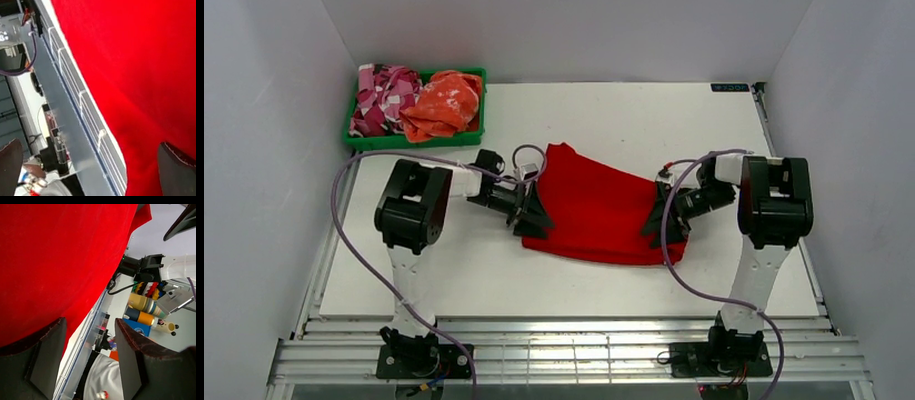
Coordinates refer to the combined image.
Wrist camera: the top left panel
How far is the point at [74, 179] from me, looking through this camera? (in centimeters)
118.5 cm

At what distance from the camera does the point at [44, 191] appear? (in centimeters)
112.9 cm

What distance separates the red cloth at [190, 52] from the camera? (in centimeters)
11.9 cm

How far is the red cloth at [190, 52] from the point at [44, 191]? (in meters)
1.126 m

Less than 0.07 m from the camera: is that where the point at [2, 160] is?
No

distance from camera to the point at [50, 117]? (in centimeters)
103.5 cm

